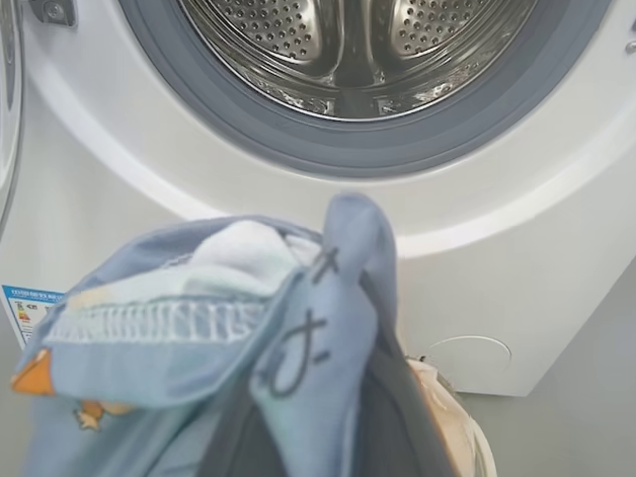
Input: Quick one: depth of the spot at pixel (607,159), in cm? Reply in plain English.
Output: The spot at pixel (607,159) sits 37.1 centimetres from the camera.
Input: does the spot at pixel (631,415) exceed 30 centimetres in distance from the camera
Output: Yes
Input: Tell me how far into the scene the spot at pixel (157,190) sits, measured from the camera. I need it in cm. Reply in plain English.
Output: Relative to the camera, the spot at pixel (157,190) sits at a depth of 40.0 centimetres.
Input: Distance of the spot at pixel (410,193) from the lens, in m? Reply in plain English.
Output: From the lens, the spot at pixel (410,193) is about 0.417 metres away.
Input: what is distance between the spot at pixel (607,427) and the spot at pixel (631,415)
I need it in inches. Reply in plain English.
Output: In the real scene, the spot at pixel (607,427) and the spot at pixel (631,415) are separated by 1.9 inches, point to point.
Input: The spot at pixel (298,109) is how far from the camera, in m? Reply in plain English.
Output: The z-distance from the camera to the spot at pixel (298,109) is 0.398 metres.
